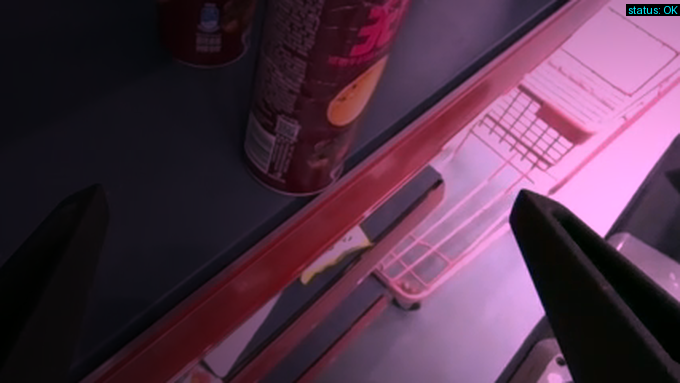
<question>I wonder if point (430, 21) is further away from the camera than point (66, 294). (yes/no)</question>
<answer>yes</answer>
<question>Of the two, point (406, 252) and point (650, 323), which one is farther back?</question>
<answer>point (406, 252)</answer>
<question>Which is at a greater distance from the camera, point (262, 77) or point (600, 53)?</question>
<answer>point (600, 53)</answer>
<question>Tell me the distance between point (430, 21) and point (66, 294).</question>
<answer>41.5 centimeters</answer>
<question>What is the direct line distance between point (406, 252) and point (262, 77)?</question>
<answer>118.1 centimeters</answer>
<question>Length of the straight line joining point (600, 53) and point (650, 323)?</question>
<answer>117.5 centimeters</answer>
